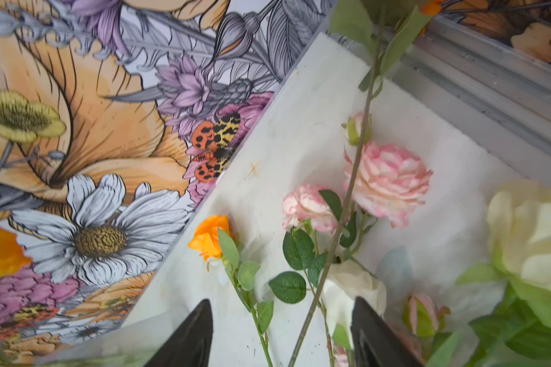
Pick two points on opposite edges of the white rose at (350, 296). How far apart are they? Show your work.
Physical span: about 5.3 cm
Opposite edges: (328, 326), (369, 273)
Span in the image = sqrt((369 - 328)^2 + (326 - 273)^2) = 67 px
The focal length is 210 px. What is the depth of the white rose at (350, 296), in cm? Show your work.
Distance from the camera = focal length * physical span / span in the image = 210 * 5.3 / 67 = 16.6 cm
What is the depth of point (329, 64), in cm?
28.4
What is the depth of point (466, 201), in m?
0.18
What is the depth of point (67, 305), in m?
0.49
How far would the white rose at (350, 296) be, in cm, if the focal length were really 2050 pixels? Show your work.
Distance from the camera = focal length * physical span / span in the image = 2050 * 5.3 / 67 = 162.2 cm
